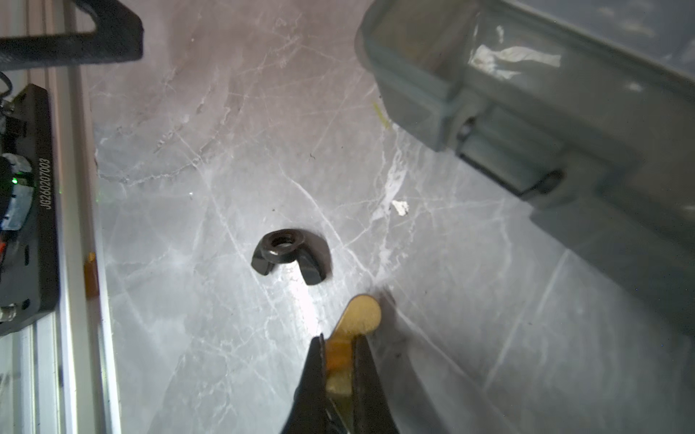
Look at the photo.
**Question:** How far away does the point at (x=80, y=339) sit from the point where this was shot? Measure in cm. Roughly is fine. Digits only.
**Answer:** 18

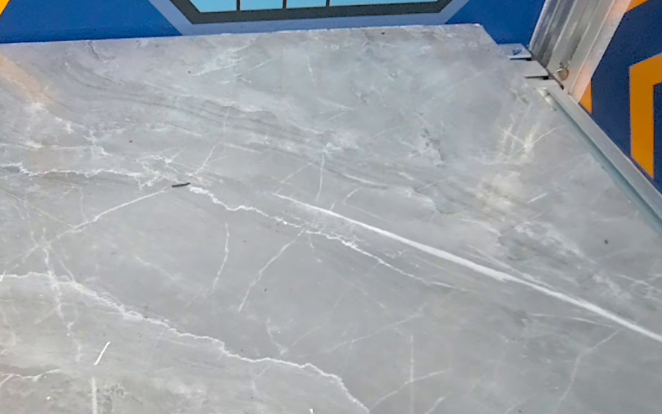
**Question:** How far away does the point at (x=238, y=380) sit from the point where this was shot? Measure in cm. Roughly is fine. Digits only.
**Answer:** 20

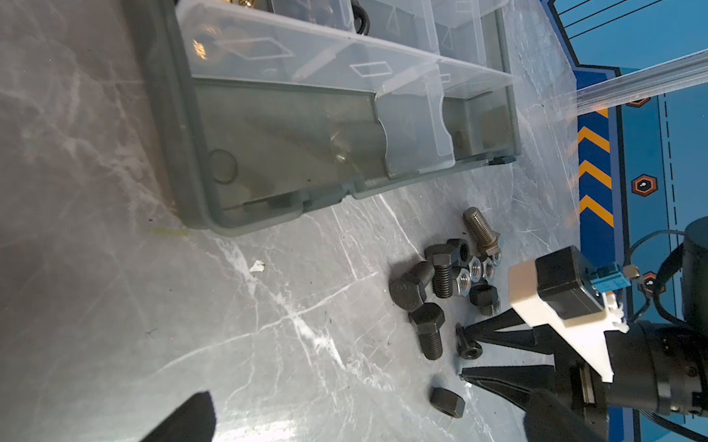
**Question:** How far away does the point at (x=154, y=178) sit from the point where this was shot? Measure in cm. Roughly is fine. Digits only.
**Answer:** 14

